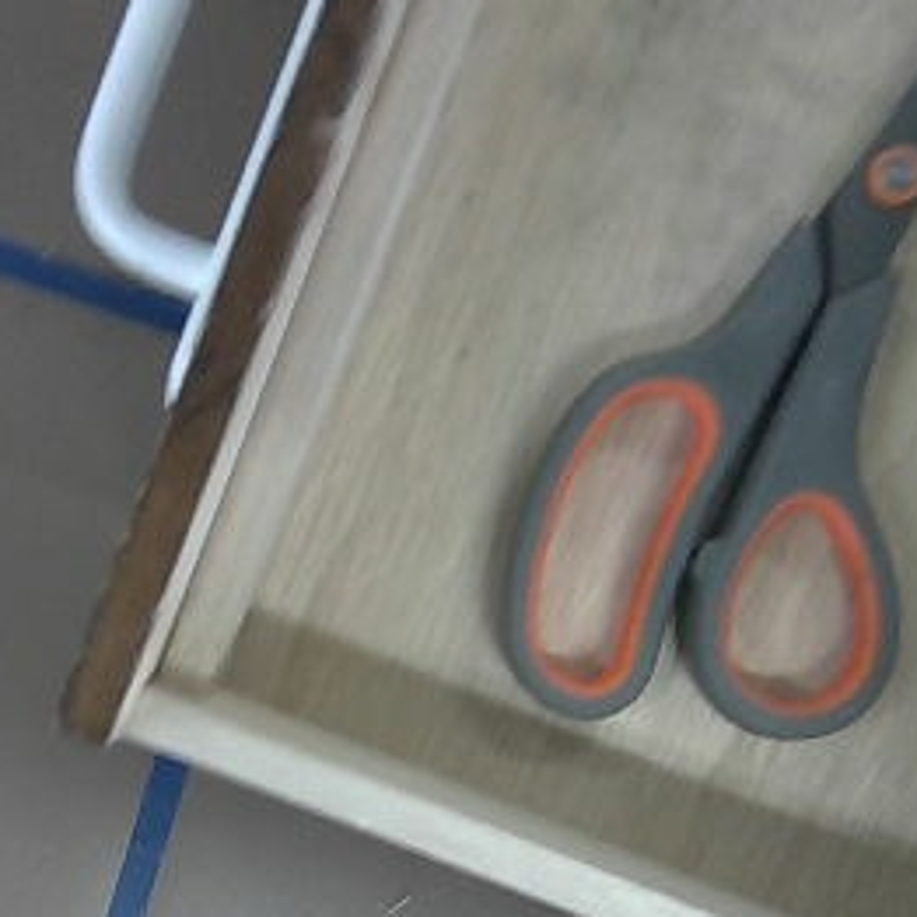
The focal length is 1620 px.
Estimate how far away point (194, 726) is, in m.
0.33
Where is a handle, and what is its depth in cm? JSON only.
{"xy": [792, 596], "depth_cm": 36.9}
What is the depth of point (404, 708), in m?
0.39
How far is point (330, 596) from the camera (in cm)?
38.3
